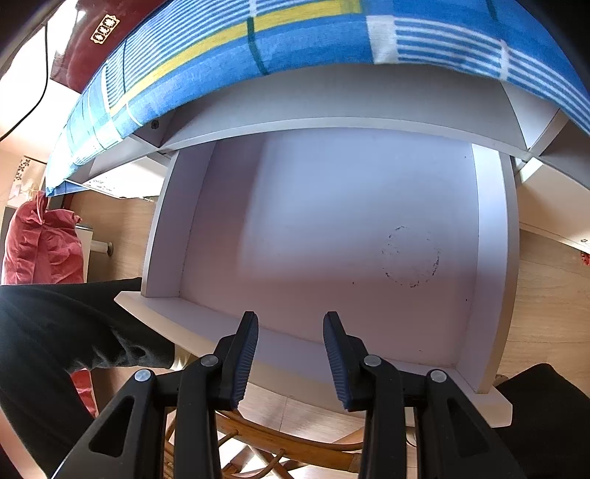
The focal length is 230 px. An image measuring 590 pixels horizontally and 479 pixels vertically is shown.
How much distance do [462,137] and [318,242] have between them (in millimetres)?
196

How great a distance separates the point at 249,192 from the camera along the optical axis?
312mm

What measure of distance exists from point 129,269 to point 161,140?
63.4 centimetres

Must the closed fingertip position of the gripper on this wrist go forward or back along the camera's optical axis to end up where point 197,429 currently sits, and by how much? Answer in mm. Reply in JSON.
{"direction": "back", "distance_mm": 88}

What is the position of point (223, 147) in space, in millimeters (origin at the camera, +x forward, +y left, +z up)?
(348, 115, 177)

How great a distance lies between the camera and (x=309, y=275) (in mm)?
264

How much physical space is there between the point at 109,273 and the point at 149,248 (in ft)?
2.688

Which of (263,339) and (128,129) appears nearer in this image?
(128,129)

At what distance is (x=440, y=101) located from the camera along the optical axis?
13.8cm

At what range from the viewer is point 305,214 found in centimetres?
27.7

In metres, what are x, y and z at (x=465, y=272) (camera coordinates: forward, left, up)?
(0.197, -0.192, -0.023)

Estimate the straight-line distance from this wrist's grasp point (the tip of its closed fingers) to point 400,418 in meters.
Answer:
0.090

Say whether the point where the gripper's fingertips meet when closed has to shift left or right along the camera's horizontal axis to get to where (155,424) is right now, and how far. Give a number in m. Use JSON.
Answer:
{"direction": "left", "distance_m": 0.044}

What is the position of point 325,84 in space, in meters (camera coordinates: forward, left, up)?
(0.190, -0.035, 0.175)

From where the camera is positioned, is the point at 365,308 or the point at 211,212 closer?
the point at 365,308

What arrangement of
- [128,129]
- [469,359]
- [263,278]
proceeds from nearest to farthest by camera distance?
[128,129]
[469,359]
[263,278]

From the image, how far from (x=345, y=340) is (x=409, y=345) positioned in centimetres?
17.5

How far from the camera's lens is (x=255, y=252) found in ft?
0.968

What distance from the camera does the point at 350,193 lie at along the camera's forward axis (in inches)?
10.21

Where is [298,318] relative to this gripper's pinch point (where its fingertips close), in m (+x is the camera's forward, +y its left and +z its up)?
(0.132, -0.008, -0.042)

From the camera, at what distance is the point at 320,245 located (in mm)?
265

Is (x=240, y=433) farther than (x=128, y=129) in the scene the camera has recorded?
Yes

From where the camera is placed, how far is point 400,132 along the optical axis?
0.803 feet

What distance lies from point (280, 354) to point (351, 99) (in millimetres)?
248

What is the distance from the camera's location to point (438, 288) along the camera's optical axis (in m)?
0.207

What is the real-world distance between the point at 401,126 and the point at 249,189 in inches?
8.62

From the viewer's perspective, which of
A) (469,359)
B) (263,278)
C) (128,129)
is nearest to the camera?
(128,129)
